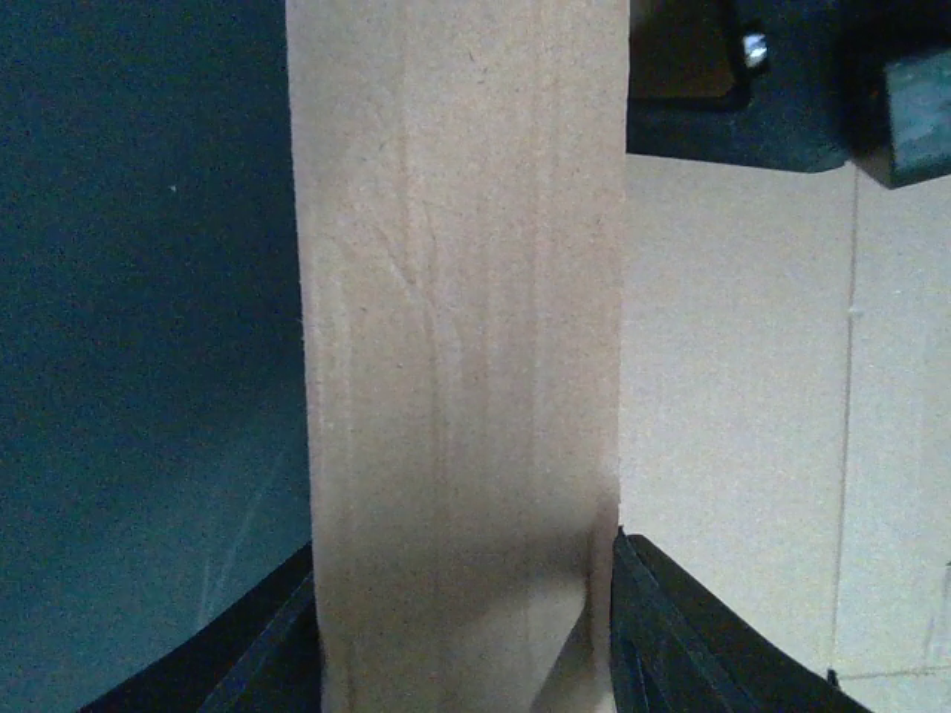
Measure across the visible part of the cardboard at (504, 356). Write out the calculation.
True size: about 4.3 cm
Edge pixels: (306, 356), (618, 356)
Apparent size = 618 - 306 = 312 px
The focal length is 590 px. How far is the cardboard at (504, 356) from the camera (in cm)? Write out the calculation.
Depth = focal length * true size / apparent size = 590 * 4.3 / 312 = 8.1 cm
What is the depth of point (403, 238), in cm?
7.5
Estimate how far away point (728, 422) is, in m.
0.171
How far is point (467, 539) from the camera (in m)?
0.081
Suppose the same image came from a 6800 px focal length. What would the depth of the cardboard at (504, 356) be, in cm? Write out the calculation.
Depth = focal length * true size / apparent size = 6800 * 4.3 / 312 = 93.7 cm
